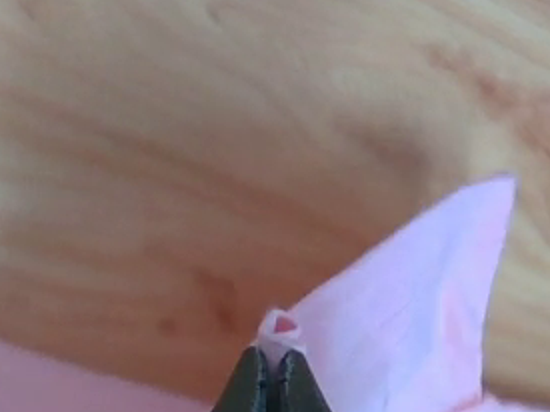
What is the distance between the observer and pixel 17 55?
0.236 meters

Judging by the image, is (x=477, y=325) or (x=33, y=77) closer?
(x=33, y=77)

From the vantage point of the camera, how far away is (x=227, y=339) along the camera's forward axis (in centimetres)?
27.3

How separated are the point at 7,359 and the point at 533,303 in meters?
0.208

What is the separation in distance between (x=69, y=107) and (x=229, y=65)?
5.4 centimetres

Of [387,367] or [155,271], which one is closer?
[155,271]

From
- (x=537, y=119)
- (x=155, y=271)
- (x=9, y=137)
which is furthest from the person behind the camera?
(x=537, y=119)

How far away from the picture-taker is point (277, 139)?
27.1 centimetres

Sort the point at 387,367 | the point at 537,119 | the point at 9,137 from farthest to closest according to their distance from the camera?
the point at 537,119 > the point at 387,367 > the point at 9,137

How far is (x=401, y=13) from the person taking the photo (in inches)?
11.13

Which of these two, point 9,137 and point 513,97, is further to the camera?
point 513,97

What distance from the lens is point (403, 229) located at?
28.1 centimetres

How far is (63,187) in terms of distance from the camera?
246 millimetres

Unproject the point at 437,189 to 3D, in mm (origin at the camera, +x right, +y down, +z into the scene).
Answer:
(61, -6, 298)

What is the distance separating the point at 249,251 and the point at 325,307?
0.033m

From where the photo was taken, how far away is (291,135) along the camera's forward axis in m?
0.273

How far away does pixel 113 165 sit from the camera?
0.823 feet

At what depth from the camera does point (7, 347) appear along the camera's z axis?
245 millimetres

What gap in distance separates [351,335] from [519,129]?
10.7 centimetres

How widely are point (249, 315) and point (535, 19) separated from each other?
158 mm

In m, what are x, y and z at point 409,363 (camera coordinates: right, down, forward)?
(0.051, 0.059, 0.291)

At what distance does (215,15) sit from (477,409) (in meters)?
0.188

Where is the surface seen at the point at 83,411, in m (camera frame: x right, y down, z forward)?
(-0.064, 0.068, 0.255)
